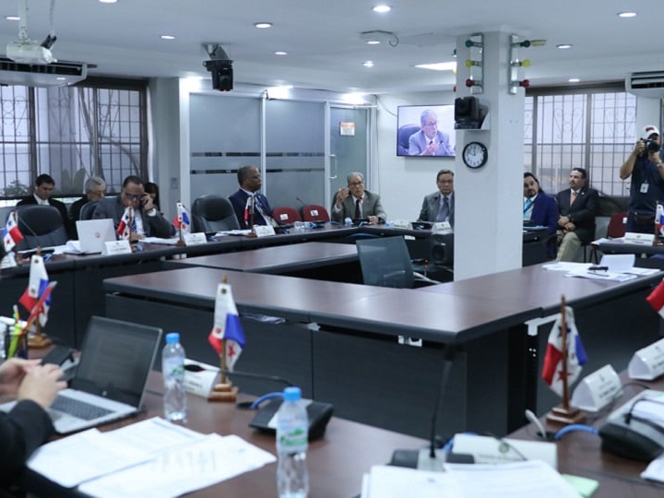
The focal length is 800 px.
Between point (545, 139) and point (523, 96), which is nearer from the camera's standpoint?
point (523, 96)

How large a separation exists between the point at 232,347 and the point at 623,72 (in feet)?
23.3

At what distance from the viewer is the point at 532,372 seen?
331cm

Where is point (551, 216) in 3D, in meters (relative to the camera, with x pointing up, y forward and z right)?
(0.34, 8.29, 2.29)

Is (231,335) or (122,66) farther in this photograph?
(122,66)

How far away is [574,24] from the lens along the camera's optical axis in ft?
20.2

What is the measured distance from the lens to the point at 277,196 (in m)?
9.96

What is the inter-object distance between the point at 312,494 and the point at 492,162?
206 inches

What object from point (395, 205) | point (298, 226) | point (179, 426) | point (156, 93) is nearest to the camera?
point (179, 426)

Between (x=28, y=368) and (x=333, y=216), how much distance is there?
6351 millimetres

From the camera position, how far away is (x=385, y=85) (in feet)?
33.5

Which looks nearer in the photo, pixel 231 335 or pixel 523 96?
pixel 231 335

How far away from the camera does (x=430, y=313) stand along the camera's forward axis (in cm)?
310

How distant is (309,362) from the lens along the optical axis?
3.33 m

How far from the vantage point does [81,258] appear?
5.33 metres

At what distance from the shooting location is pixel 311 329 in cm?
332

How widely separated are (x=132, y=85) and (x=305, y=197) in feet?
8.47

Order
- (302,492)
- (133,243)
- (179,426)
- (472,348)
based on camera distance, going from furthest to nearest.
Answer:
(133,243) → (472,348) → (179,426) → (302,492)

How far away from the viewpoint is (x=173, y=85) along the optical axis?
29.2 feet

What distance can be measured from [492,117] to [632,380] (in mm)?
4356

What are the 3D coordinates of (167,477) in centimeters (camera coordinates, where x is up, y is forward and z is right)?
(-48, 170, -35)

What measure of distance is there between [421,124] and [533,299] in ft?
24.4

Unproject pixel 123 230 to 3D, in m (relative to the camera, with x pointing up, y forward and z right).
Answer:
(0.14, 5.98, -1.55)
